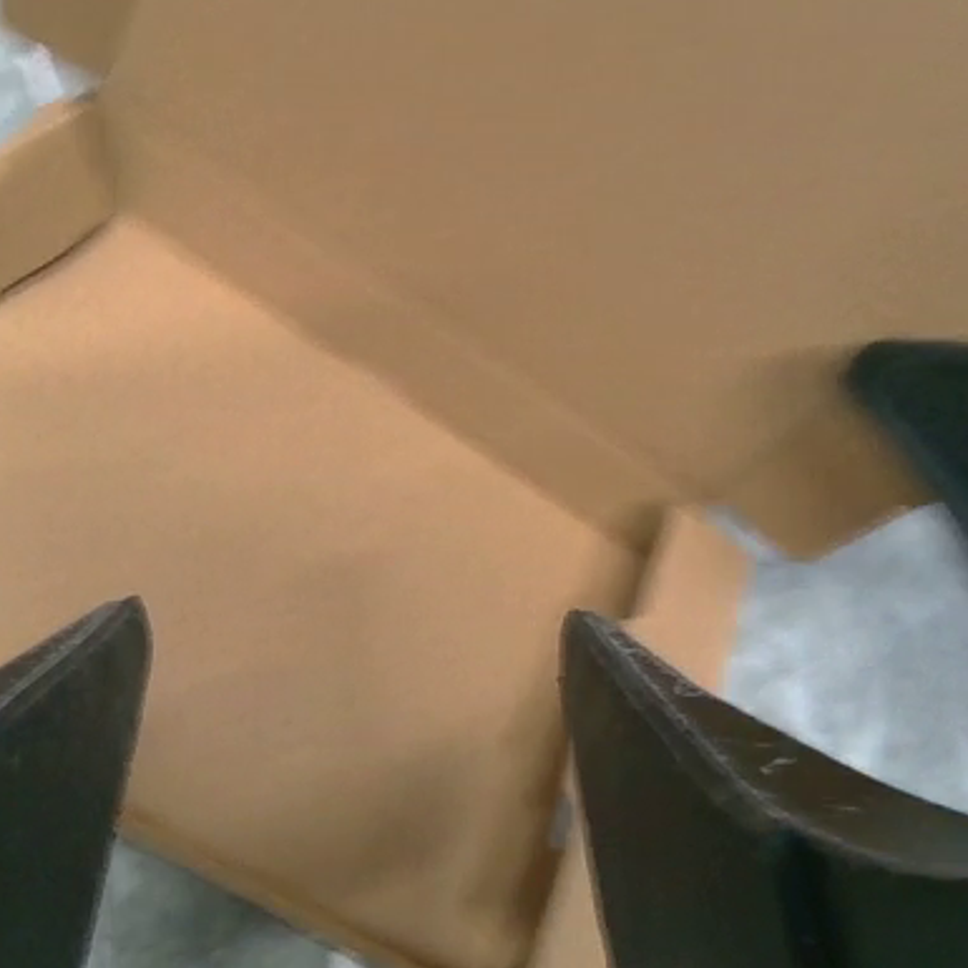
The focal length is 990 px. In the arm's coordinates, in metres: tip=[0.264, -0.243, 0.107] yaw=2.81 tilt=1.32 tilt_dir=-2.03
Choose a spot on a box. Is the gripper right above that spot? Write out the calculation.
Box: pixel (458, 247)
Spot straight below the gripper: (194, 729)
Gap right in the image ≈ 0.037 m
Gap up in the image ≈ 0.105 m
Image right, in the arm's axes = (cos(yaw), sin(yaw)) = (cos(2.81), sin(2.81)) = (-0.946, 0.326)
Image up, in the arm's axes = (-sin(yaw), cos(yaw)) = (-0.326, -0.946)
Move = gap right · image right + gap up · image up = 0.037 · (-0.946, 0.326) + 0.105 · (-0.326, -0.946) = (-0.069, -0.087) m
Target = tip + move = (0.264, -0.243) + (-0.069, -0.087) = (0.195, -0.330) m
Distance to move = √((-0.069)² + (-0.087)²) = 0.111 m
Lined up (within 0.02 m)? 0.111 ≥ 0.02, so no
